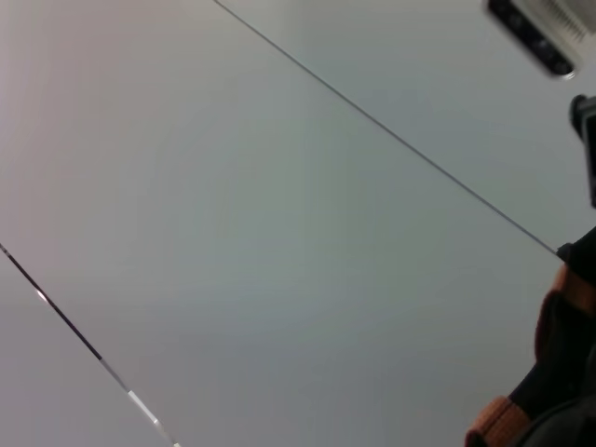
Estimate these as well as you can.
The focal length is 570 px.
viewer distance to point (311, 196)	626 mm
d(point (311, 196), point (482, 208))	186 mm
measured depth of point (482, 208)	619 mm
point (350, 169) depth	642 mm
